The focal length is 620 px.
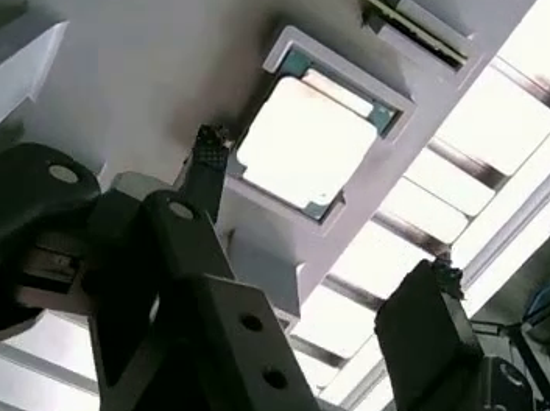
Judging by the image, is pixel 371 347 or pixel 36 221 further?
pixel 371 347

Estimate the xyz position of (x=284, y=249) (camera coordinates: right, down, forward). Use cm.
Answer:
(0.4, 2.0, 27.5)

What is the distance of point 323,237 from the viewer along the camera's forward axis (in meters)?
0.27

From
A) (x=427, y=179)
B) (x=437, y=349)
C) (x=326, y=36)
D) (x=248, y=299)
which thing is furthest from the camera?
(x=427, y=179)

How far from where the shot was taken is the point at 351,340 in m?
0.31

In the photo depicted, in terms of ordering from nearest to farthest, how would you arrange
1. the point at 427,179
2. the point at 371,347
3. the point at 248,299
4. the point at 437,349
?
the point at 248,299 → the point at 437,349 → the point at 427,179 → the point at 371,347

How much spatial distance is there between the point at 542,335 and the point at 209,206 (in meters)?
1.42

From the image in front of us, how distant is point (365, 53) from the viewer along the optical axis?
0.776 feet

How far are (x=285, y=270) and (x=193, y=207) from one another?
15.9cm

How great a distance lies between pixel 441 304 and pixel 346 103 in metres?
0.12

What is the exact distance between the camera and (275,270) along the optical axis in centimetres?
26.4

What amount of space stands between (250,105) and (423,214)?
9.2 centimetres

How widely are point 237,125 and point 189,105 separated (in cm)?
2.0

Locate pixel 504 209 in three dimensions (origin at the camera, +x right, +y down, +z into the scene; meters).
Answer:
(0.102, 0.002, 0.276)

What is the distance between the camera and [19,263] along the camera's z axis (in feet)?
0.32

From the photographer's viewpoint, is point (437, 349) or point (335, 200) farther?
point (335, 200)

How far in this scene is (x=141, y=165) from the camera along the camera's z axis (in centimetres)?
25.5

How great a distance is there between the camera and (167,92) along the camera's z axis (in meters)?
0.24

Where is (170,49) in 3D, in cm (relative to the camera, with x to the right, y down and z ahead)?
(-3.8, -5.7, 23.4)

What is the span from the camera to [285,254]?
275 millimetres

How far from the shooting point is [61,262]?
9.9cm

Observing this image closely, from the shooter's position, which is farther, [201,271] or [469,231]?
[469,231]

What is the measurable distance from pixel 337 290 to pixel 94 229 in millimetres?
206
